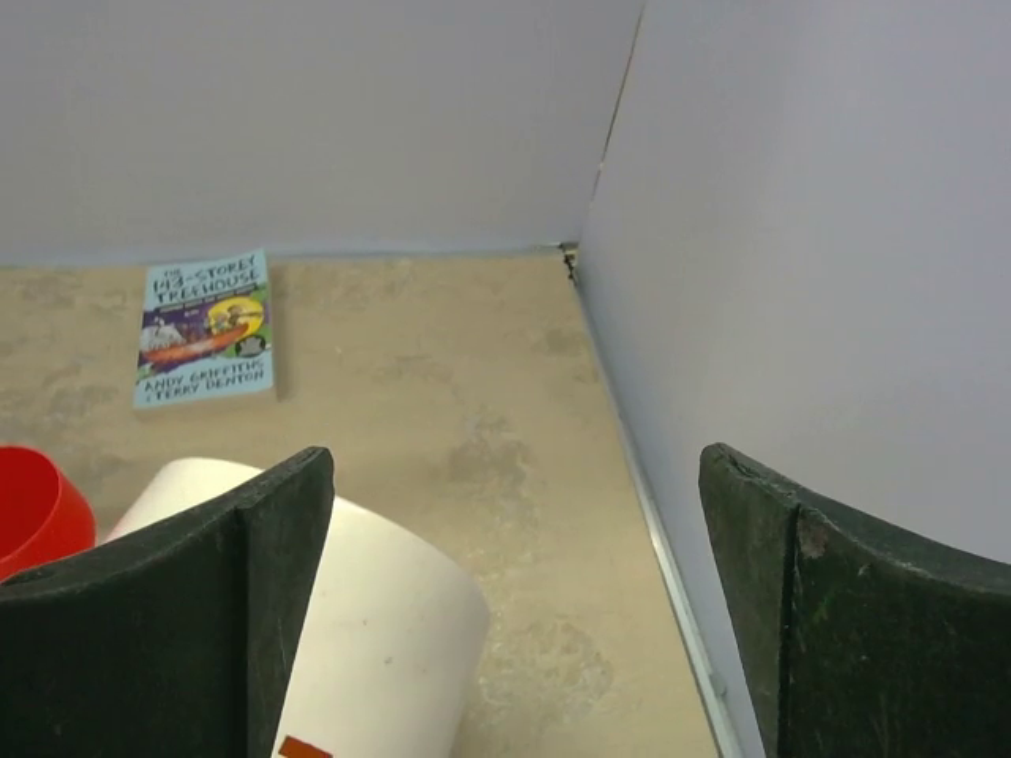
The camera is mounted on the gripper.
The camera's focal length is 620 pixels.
Let's figure out how wide the book is. (in millimetres) A rough figure will do. Don't use digits.
one hundred thirty-one millimetres
Which is nearer in depth, the white cylinder seen at (x=395, y=630) or the book?
the white cylinder
Determine the distance from the white cylinder seen at (x=395, y=630) to the book seen at (x=206, y=322). (in millimetres) A rough figure will do. Don't use digits.
four hundred eighty-five millimetres
